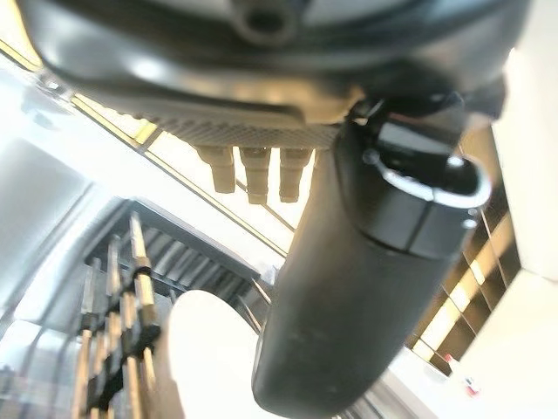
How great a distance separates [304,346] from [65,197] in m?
0.324

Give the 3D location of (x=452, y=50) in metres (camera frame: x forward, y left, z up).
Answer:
(0.046, -0.028, 0.030)

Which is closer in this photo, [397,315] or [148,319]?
[397,315]

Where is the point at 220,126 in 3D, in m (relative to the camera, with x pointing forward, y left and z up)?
(0.065, 0.017, 0.023)

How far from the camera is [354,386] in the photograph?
7.7 centimetres

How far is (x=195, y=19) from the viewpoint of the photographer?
0.041 m

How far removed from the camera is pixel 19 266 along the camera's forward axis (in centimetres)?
27.6

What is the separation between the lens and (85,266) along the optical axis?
302mm

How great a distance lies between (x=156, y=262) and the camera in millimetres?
326

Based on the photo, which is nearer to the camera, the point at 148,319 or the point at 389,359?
the point at 389,359

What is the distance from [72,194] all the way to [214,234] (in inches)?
6.52

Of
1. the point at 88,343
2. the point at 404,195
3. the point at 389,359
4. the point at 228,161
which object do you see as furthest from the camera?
the point at 88,343

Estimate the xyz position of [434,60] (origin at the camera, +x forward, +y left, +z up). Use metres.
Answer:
(0.047, -0.025, 0.029)

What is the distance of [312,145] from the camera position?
74 millimetres

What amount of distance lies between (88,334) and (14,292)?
179 mm

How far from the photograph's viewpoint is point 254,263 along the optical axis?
432 millimetres

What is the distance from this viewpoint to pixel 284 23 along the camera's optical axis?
0.041 m

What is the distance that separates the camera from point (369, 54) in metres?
0.045

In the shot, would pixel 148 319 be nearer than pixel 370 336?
No

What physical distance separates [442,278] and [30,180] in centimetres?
35.8

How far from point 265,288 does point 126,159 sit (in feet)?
0.872

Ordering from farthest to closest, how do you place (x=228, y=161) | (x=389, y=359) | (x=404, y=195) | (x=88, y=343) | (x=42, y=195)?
(x=42, y=195), (x=88, y=343), (x=228, y=161), (x=389, y=359), (x=404, y=195)

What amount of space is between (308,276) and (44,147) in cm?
32.8
